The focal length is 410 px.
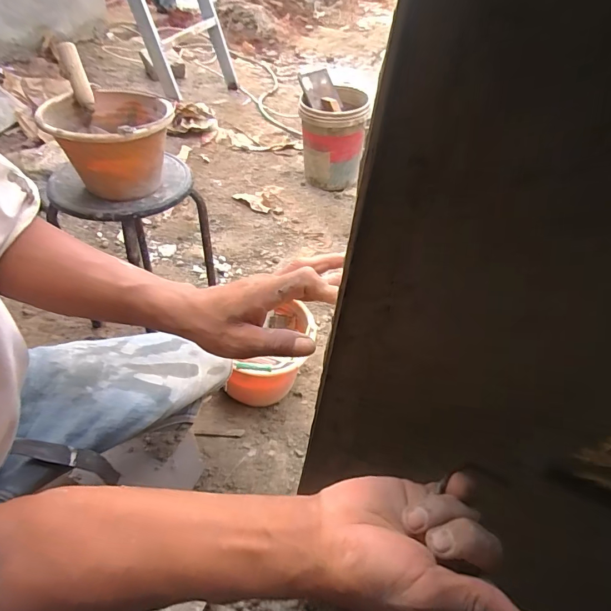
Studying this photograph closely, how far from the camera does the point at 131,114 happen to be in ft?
3.019

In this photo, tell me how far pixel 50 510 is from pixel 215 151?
2.001 metres

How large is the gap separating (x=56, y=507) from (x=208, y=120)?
84.37 inches

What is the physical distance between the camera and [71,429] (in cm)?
49.8

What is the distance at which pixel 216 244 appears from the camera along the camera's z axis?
1.573 metres

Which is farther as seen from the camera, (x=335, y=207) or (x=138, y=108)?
(x=335, y=207)

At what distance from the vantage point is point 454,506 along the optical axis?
26.1 centimetres

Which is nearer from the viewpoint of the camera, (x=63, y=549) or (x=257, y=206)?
(x=63, y=549)

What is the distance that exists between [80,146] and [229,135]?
1.523m

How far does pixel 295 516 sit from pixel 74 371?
0.423 meters

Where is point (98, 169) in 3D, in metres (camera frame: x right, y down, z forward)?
(-0.409, -0.268, 0.801)

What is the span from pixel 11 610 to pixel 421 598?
0.261 metres

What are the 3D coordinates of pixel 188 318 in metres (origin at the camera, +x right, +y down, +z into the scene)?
(-0.105, 0.012, 0.363)

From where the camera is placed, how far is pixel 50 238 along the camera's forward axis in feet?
1.331

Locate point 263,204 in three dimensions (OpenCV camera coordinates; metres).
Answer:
(-0.185, -0.438, 1.765)

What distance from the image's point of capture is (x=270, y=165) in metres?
2.015

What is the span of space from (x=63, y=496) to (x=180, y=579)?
11.7 centimetres

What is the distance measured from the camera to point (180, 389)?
24.55 inches

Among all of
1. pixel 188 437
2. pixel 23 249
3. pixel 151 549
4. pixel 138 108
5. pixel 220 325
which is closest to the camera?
pixel 151 549

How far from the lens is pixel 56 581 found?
0.266 metres

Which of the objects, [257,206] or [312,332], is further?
[257,206]

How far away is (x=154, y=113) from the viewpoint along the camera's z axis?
0.906 m

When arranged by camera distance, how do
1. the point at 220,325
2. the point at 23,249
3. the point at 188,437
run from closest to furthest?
the point at 220,325
the point at 23,249
the point at 188,437
